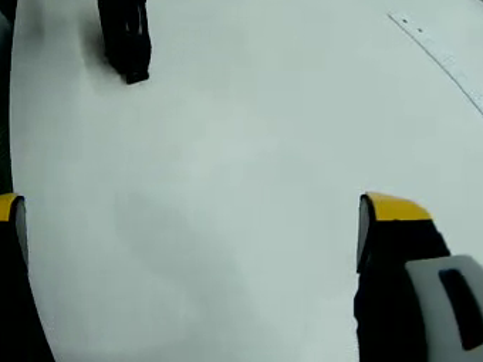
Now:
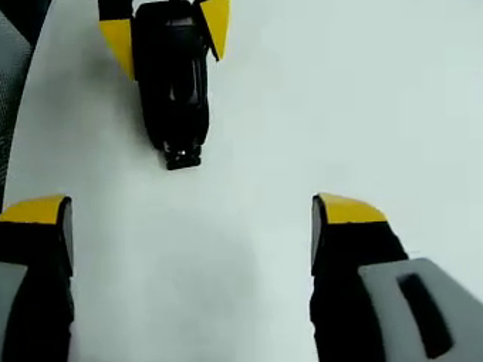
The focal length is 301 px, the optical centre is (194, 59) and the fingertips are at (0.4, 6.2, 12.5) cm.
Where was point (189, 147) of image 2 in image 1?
[139, 70]
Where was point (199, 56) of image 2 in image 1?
[141, 3]
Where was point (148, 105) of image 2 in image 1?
[110, 43]
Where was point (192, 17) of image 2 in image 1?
out of view
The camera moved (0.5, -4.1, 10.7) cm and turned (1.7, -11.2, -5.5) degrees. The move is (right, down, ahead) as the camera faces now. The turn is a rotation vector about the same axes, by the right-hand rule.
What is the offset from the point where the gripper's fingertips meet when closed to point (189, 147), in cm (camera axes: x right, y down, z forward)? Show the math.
Match in image 1: (139, 70)
Lens distortion: small
Corrected for the turn = (139, 70) rotated by (-1.7, 11.2, 5.5) degrees = (197, 76)
Shift in y = 76 − 147 = -71 px
Pixels from centre = 76 − 59 = 17 px
Depth = (focal length × move down − pixels from centre × move ahead) ÷ shift = (301 × (-4.1) − 17 × 10.7) ÷ (-71) = (-1234.1 − 181.9) ÷ (-71) = -1416 ÷ (-71) = 19.9 cm
Right of the camera ≈ -0.3 cm
Down from the camera ≈ 6.0 cm
Offset = (right, down, depth) − fingertips = (-0.3, 6.0, 19.9) − (0.4, 6.2, 12.5) = (-0.7, -0.2, 7.4) cm
Between the fingers? no
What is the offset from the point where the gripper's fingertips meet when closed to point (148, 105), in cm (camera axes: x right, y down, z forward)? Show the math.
Match in image 1: (110, 43)
Lens distortion: small
Corrected for the turn = (110, 43) rotated by (-1.7, 11.2, 5.5) degrees = (172, 47)
Shift in y = 47 − 105 = -58 px
Pixels from centre = 47 − 59 = -12 px
Depth = (focal length × move down − pixels from centre × move ahead) ÷ shift = (301 × (-4.1) − (-12) × 10.7) ÷ (-58) = (-1234.1 − (-128.4)) ÷ (-58) = -1105.7 ÷ (-58) = 19.1 cm
Right of the camera = (x − centre x) × depth ÷ focal length = (148 − 194) × 19.1 ÷ 301 = -2.9 cm
Down from the camera = (y − centre y) × depth ÷ focal length = (105 − 59) × 19.1 ÷ 301 = 2.9 cm
Offset = (right, down, depth) − fingertips = (-2.9, 2.9, 19.1) − (0.4, 6.2, 12.5) = (-3.3, -3.3, 6.6) cm
Between the fingers? no
